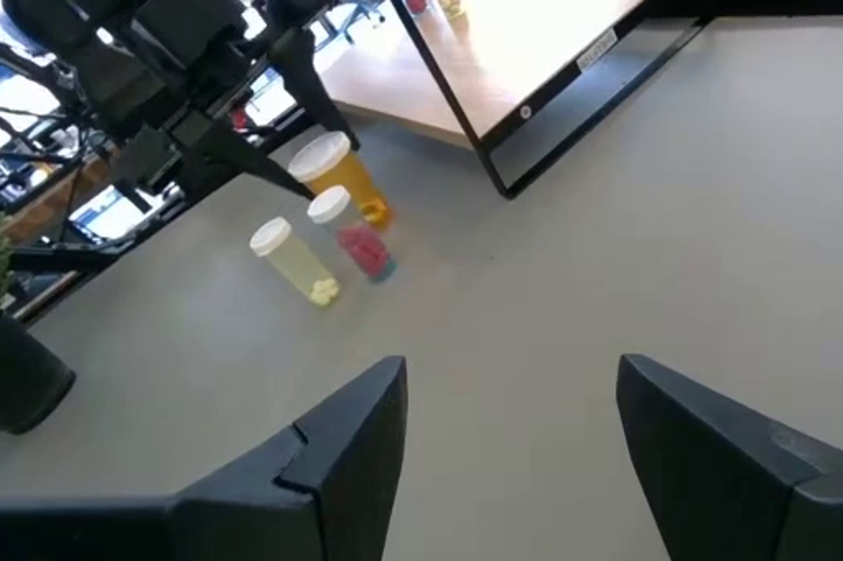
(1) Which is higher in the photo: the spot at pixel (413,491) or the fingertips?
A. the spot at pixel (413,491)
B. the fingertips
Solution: B
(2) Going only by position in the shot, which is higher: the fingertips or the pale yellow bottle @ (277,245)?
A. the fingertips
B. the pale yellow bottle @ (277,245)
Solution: B
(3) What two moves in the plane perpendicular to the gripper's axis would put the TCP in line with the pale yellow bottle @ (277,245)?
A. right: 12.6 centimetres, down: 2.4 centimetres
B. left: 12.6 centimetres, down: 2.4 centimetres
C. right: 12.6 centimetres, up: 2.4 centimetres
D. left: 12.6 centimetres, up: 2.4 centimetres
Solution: B
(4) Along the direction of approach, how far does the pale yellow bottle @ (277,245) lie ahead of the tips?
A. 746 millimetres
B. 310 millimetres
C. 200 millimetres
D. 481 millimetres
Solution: C
